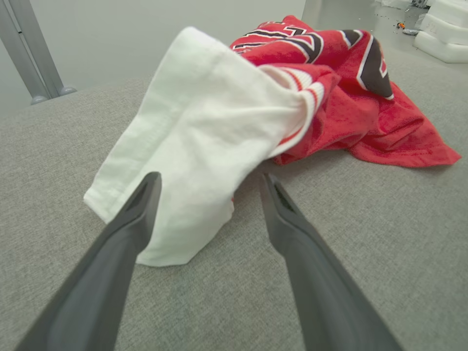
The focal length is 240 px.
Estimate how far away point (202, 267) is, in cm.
13.9
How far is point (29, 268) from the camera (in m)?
0.136
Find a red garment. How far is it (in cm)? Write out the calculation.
Position in the image: (370, 122)
Opposite edges: (344, 148), (347, 30)
Apparent span = sqrt((347 - 344)^2 + (148 - 30)^2) = 118 px
Physical span: about 8.8 cm
Depth = focal length * physical span / apparent span = 240 * 8.8 / 118 = 17.9 cm
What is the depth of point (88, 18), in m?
0.515
